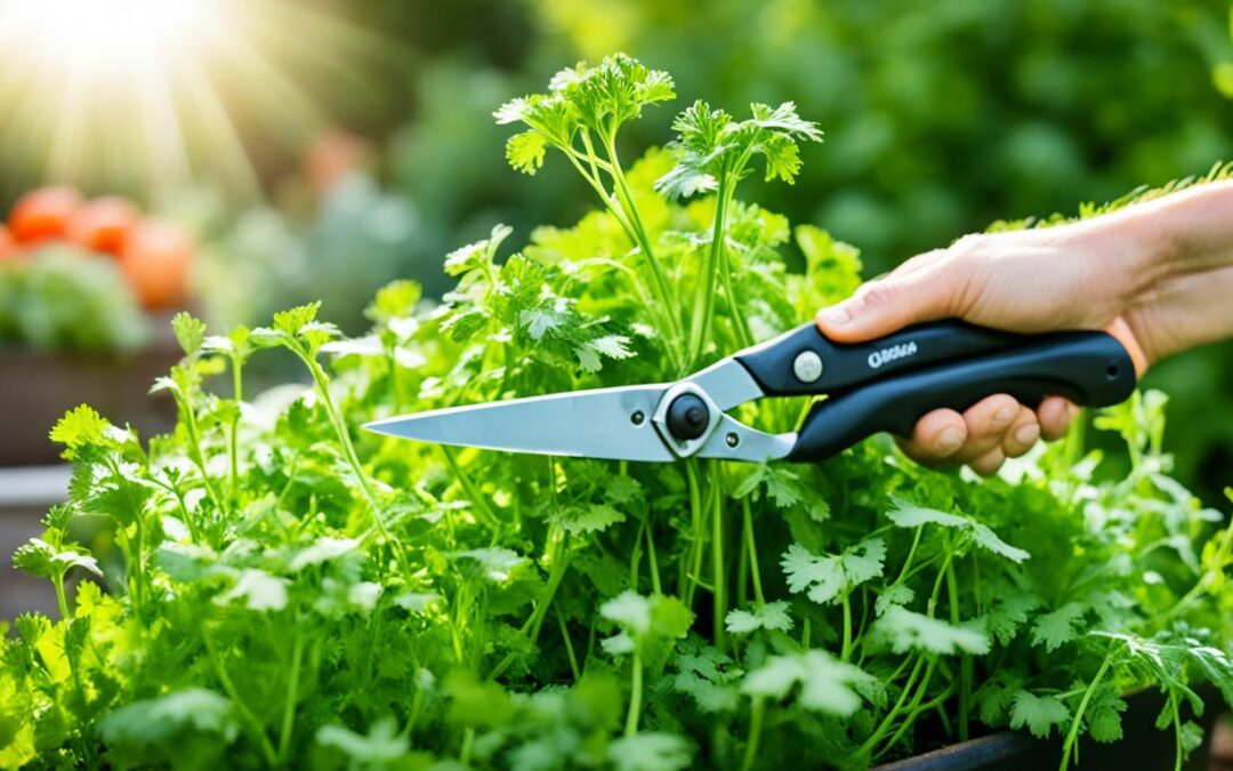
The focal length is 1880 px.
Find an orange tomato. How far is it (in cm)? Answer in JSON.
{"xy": [158, 263], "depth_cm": 140.7}
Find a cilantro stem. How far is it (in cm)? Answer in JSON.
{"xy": [643, 242], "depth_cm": 60.4}
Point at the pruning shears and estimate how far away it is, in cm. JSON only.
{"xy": [789, 370], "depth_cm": 62.1}
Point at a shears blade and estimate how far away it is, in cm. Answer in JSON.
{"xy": [546, 425], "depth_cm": 60.2}
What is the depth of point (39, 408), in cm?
118.5
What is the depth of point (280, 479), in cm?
64.2
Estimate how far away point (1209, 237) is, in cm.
69.7
